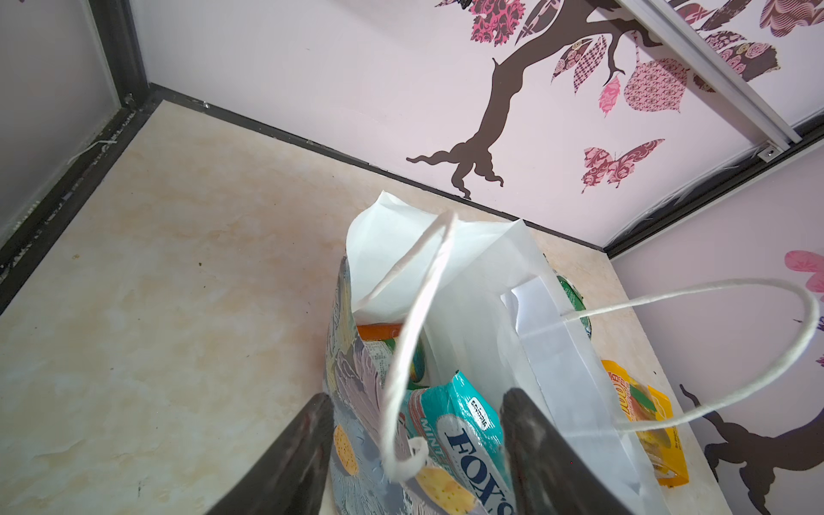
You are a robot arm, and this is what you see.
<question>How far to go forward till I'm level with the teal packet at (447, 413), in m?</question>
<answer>0.09</answer>
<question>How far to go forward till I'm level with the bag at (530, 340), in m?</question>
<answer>0.11</answer>
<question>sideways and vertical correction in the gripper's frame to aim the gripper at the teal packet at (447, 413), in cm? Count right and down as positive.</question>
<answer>[3, 13]</answer>
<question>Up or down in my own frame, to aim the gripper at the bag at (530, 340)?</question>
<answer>down</answer>
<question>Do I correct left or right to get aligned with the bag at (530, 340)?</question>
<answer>right</answer>
